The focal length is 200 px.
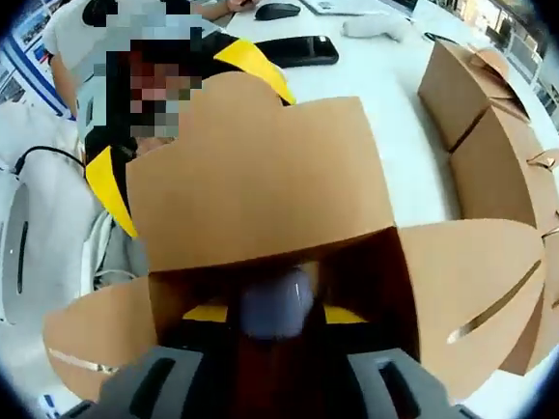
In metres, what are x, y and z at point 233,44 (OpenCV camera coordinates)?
(-0.022, -0.080, 0.073)

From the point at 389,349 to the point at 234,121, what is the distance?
0.100 m

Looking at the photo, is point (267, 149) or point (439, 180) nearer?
point (267, 149)

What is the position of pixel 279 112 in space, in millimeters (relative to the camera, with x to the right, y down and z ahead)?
(0, -33, 64)

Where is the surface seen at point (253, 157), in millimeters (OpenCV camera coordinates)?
(-8, -17, 64)

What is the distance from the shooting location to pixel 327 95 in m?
0.187

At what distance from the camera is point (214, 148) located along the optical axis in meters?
0.065

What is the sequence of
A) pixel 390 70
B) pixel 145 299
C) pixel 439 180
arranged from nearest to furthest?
pixel 145 299 < pixel 439 180 < pixel 390 70

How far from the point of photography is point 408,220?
136mm

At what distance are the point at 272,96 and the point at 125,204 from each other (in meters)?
0.074

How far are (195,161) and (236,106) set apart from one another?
24 mm

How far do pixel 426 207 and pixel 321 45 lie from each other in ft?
0.789

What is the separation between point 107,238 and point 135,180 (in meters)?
0.291

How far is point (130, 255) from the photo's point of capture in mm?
252

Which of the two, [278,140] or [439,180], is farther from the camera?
[439,180]

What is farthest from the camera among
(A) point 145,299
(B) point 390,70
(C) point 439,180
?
(B) point 390,70

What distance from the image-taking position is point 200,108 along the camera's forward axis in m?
0.065

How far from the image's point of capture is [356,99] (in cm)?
6.1

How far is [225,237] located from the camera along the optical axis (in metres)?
0.064

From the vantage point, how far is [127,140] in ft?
0.281

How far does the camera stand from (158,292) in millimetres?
68

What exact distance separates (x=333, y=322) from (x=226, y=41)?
0.150m

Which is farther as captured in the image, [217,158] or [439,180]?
[439,180]
